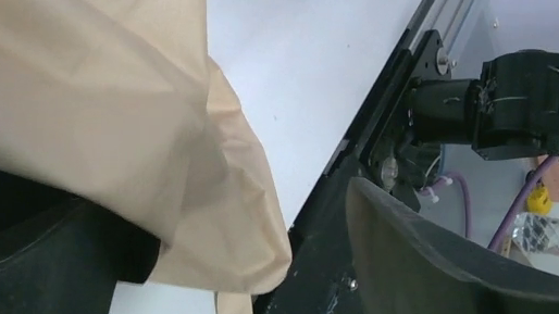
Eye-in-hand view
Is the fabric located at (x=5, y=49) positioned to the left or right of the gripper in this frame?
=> left
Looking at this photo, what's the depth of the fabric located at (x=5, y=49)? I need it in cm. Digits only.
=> 9.8
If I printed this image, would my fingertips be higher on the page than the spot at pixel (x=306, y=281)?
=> yes
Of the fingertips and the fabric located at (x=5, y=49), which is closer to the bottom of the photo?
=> the fingertips
